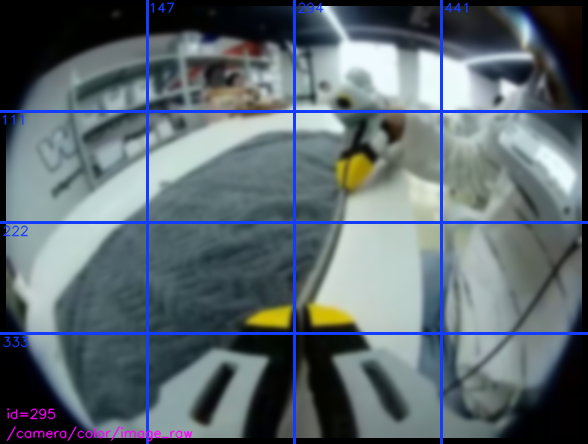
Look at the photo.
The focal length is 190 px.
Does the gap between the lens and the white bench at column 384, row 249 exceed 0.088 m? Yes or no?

yes

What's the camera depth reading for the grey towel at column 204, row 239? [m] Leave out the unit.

0.18

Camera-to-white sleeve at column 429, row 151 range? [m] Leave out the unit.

0.25

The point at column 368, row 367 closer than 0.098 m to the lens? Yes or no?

yes

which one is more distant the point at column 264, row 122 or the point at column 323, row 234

point at column 264, row 122

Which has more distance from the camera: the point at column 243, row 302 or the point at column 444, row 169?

point at column 444, row 169

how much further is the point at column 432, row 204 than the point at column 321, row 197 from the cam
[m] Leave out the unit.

1.28

